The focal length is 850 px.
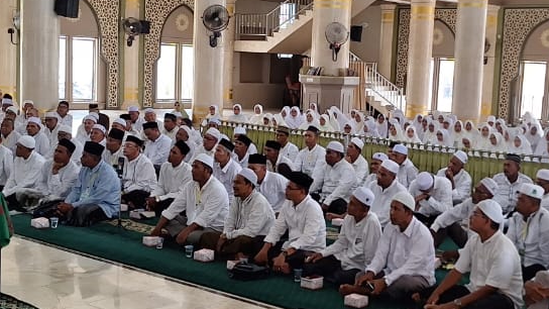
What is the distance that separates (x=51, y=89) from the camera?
11.2 m

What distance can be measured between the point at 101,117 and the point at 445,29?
11.7 metres

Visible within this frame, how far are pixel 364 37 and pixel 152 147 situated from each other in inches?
499

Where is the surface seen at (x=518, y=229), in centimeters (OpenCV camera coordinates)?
(183, 57, 627)

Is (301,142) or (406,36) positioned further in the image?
(406,36)

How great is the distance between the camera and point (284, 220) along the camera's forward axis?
638 cm

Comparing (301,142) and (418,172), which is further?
(301,142)

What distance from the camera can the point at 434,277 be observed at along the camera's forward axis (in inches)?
229

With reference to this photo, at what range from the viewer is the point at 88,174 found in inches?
315

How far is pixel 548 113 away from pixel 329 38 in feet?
22.7

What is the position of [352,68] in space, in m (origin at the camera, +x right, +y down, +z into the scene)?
(1.78, -1.96, 19.12)

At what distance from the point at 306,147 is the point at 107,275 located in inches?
147

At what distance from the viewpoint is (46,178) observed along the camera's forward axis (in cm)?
838

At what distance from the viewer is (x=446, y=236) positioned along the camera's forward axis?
25.1 feet

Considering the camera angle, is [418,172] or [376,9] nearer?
[418,172]

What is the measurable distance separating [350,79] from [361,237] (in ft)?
27.6

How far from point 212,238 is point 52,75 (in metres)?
5.30

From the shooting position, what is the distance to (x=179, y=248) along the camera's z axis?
23.0 ft

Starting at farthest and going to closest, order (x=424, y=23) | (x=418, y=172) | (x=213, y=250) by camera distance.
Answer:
1. (x=424, y=23)
2. (x=418, y=172)
3. (x=213, y=250)

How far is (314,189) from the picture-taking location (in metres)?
8.86

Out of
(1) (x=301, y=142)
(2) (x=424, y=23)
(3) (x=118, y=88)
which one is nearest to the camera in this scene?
(1) (x=301, y=142)

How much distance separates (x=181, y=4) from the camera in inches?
784

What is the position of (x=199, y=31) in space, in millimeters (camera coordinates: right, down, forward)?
(-1110, -1836, 12801)
